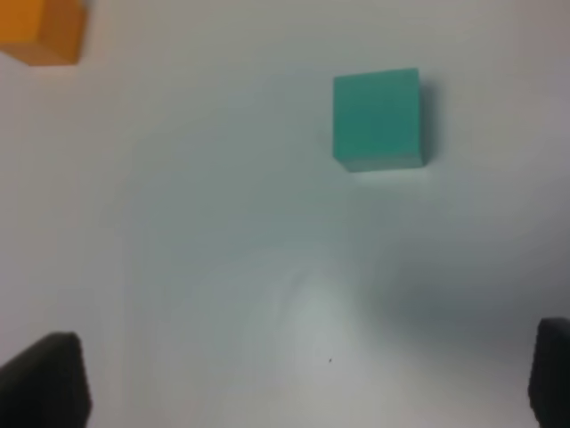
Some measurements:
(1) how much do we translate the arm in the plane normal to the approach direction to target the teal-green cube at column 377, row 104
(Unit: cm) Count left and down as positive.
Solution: [-4.3, -2.4]
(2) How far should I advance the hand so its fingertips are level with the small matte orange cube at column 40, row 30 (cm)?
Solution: 26.9
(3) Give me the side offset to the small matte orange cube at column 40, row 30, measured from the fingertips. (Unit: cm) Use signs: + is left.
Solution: 15.9
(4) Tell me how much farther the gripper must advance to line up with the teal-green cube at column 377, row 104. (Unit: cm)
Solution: 16.9
